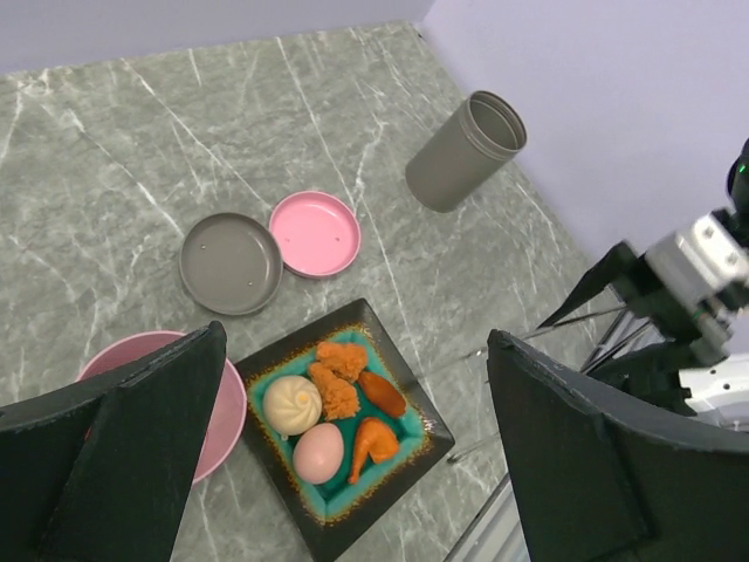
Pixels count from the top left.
What forward advance puts the fingertips level with the beige bun @ (x=291, y=404)? Measure in cm. Tell me briefly.

The approach-axis offset between the TCP and the beige bun @ (x=291, y=404) is 10.9 centimeters.

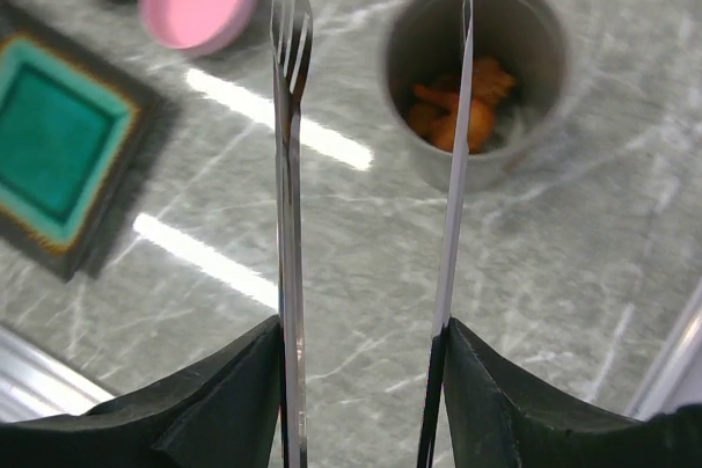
What forward advance puts the fingertips level with the grey cup @ (x=475, y=87)? Measure in cm. Tell me briefly.

The approach-axis offset between the TCP and the grey cup @ (x=475, y=87) is 24.5 centimeters.

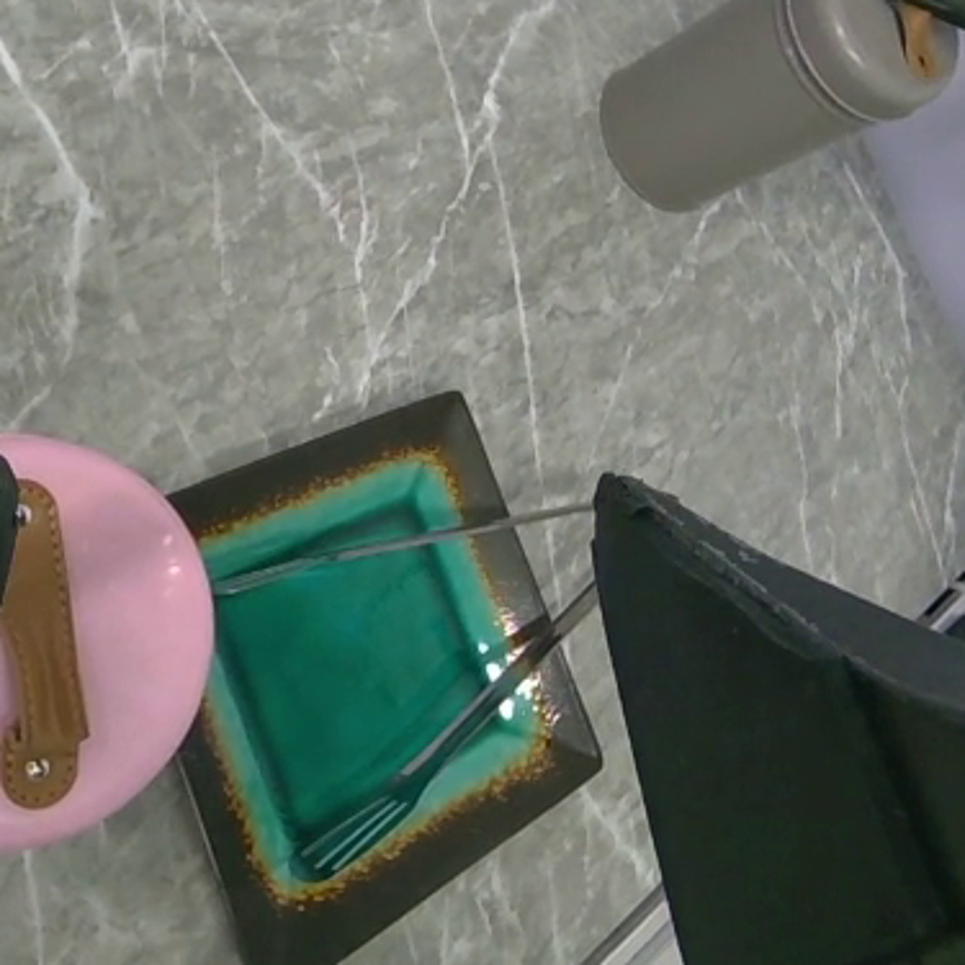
What forward advance puts the fingertips level with the brown strap @ (x=37, y=639)? Measure in cm. Tell me briefly.

The approach-axis offset between the TCP and the brown strap @ (x=37, y=639) is 2.6 centimeters.

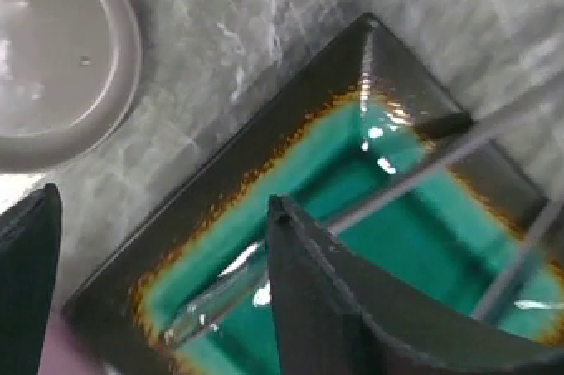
What forward advance puts the fingertips level with the round grey disc @ (x=14, y=47)? Measure in cm. Tell me briefly.

The approach-axis offset between the TCP and the round grey disc @ (x=14, y=47) is 15.0 centimeters.

